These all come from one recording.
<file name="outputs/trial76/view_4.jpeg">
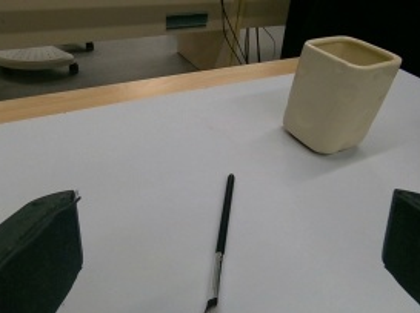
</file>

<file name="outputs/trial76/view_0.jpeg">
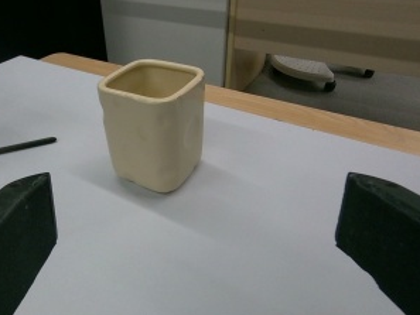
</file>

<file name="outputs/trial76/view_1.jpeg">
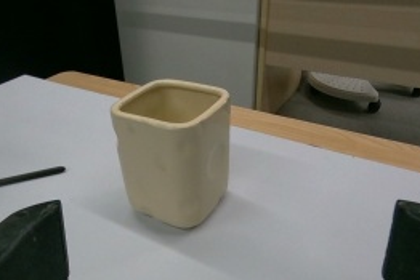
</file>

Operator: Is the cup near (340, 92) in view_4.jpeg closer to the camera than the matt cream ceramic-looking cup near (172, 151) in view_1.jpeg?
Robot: no
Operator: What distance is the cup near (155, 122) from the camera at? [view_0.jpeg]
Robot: approximately 9.9in
